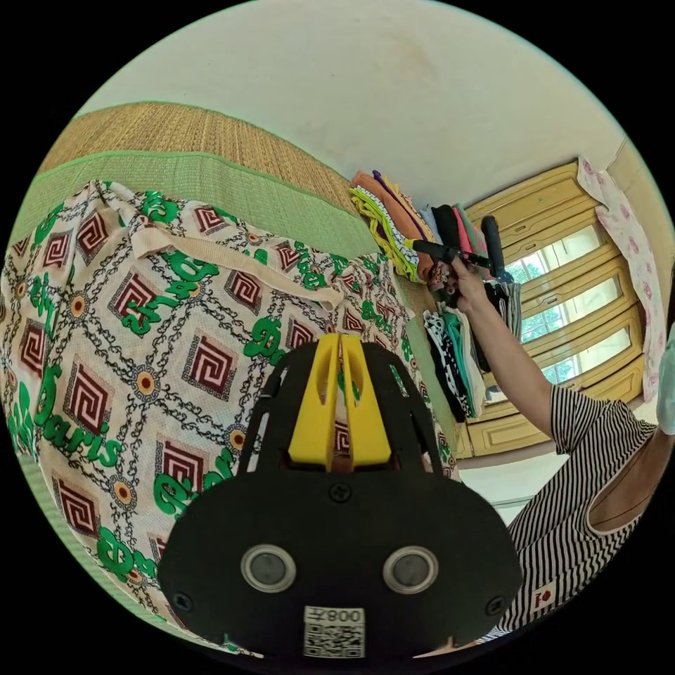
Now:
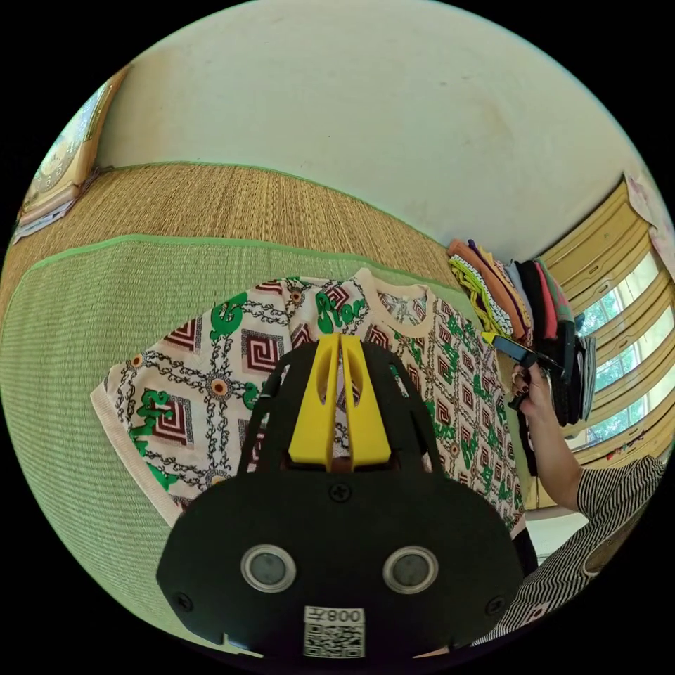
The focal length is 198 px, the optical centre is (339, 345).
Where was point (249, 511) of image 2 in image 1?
on the gripper
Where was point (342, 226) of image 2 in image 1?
[204, 135]
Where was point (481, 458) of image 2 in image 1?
hidden
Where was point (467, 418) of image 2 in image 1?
hidden
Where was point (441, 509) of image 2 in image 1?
on the gripper
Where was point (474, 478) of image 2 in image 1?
hidden
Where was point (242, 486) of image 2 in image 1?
on the gripper
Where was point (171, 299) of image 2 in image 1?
out of view
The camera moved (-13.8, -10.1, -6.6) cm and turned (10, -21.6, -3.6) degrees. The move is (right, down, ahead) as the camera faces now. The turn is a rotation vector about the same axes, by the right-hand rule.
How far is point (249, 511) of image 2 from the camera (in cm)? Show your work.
Match in image 1: it moves with the camera, so can't triangulate
Estimated depth ≈ 4.1 cm
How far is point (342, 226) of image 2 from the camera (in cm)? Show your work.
Match in image 1: (204, 135)
Lens distortion: too large to triangulate
Estimated depth ≈ 38.2 cm
